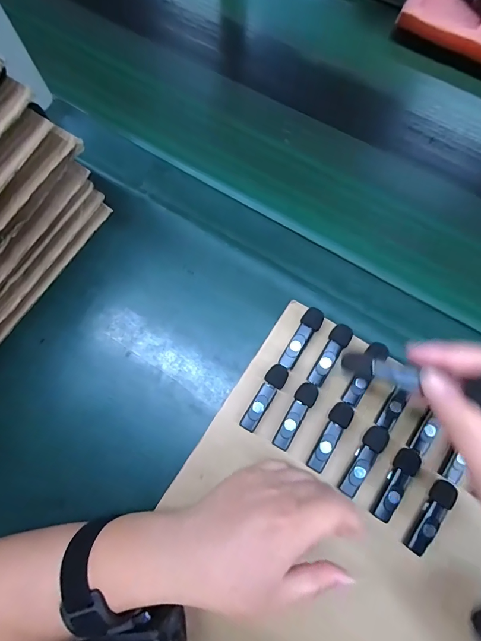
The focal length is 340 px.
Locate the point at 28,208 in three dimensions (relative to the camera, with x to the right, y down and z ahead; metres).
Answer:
(-0.183, -0.097, 0.298)

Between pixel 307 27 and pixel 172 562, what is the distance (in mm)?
736

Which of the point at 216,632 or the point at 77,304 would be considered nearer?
the point at 216,632

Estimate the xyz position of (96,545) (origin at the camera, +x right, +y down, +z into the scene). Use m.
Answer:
(-0.101, 0.158, 0.241)

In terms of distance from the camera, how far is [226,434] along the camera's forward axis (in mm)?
320

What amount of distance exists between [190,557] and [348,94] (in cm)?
68.0

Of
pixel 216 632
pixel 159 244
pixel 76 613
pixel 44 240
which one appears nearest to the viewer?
pixel 76 613

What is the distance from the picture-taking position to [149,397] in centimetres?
33.7

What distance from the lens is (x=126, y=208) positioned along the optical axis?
0.38 meters

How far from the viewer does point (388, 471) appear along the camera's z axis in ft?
1.01

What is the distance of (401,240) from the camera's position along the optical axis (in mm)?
403

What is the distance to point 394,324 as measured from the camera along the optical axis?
0.35 meters

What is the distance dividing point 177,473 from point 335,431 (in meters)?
0.15

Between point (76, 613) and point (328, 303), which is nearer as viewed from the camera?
point (76, 613)

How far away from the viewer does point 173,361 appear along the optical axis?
0.35 metres

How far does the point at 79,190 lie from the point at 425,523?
436 mm

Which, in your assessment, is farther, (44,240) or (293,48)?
(293,48)

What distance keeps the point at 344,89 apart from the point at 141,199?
0.43 meters

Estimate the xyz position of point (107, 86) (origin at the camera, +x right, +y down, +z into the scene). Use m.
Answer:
(-0.177, -0.311, 0.457)

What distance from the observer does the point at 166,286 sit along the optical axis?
36.7cm

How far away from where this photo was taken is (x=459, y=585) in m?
0.28

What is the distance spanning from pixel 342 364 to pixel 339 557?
0.17 meters

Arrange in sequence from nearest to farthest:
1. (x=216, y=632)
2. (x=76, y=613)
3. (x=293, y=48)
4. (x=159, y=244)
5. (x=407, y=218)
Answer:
1. (x=76, y=613)
2. (x=216, y=632)
3. (x=159, y=244)
4. (x=407, y=218)
5. (x=293, y=48)
